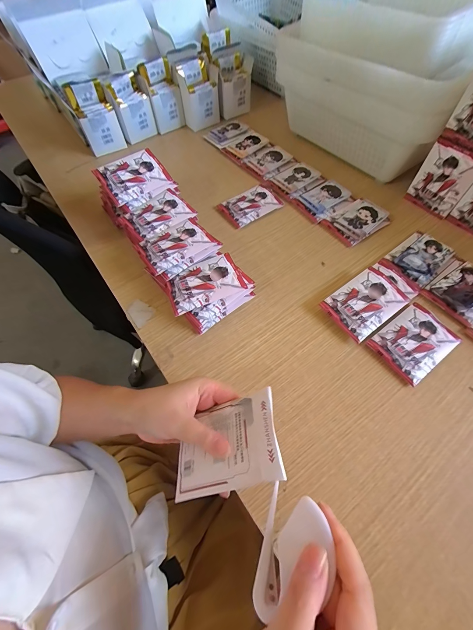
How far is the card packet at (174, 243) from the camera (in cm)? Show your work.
Opposite edges: (146, 265), (210, 234)
Physical span ≈ 10.4 cm
Apparent span = sqrt((210 - 146)^2 + (265 - 234)^2) = 71 px
Focal length ≈ 260 px
Distance = focal length * physical span / apparent span = 260 * 10.4 / 71 = 38.1 cm
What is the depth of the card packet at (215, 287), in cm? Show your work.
Opposite edges: (172, 306), (252, 279)
Physical span ≈ 11.5 cm
Apparent span = sqrt((252 - 172)^2 + (306 - 279)^2) = 84 px
Distance = focal length * physical span / apparent span = 260 * 11.5 / 84 = 35.6 cm
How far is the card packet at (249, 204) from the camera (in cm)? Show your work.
Opposite edges: (225, 218), (272, 193)
Physical span ≈ 9.9 cm
Apparent span = sqrt((272 - 225)^2 + (218 - 193)^2) = 53 px
Distance = focal length * physical span / apparent span = 260 * 9.9 / 53 = 48.6 cm
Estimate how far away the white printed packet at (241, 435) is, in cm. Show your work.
Opposite edges: (175, 492), (285, 472)
Physical span ≈ 9.7 cm
Apparent span = sqrt((285 - 175)^2 + (492 - 472)^2) = 112 px
Distance = focal length * physical span / apparent span = 260 * 9.7 / 112 = 22.5 cm
